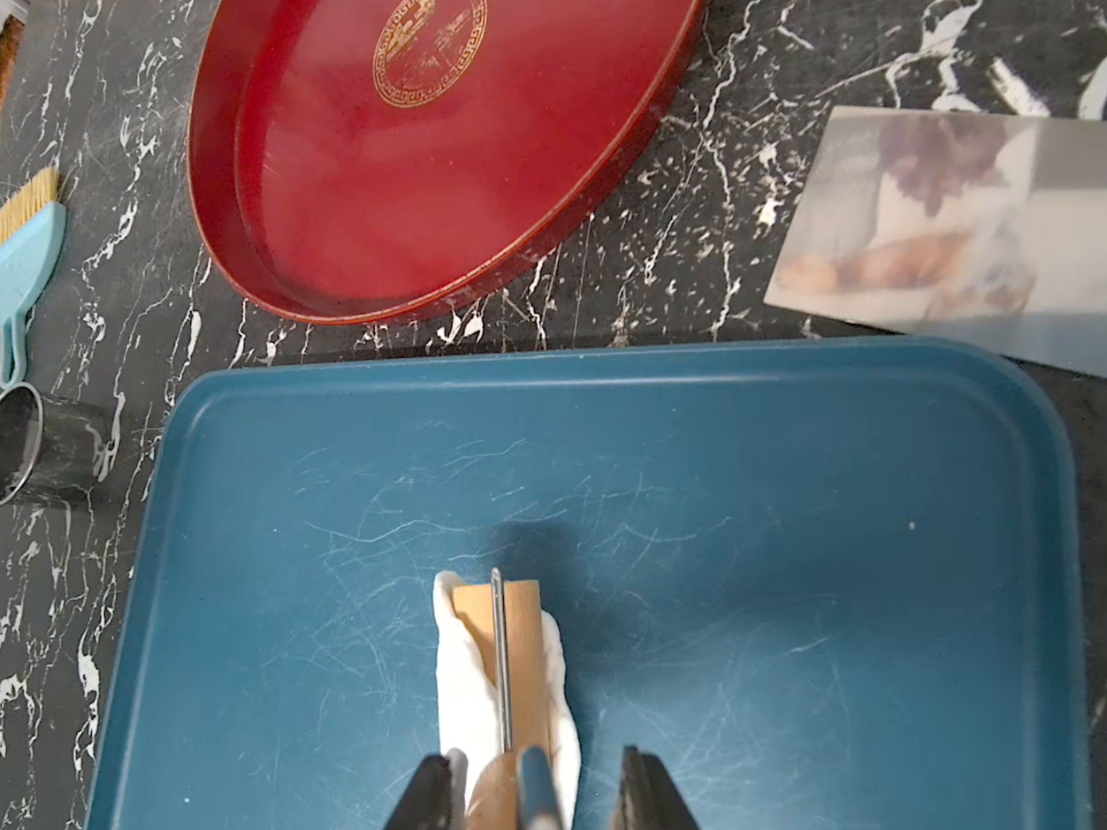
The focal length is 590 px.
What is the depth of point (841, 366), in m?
0.190
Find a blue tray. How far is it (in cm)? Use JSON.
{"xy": [790, 521], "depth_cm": 18.9}
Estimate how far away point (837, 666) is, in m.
0.176
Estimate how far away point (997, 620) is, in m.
0.162
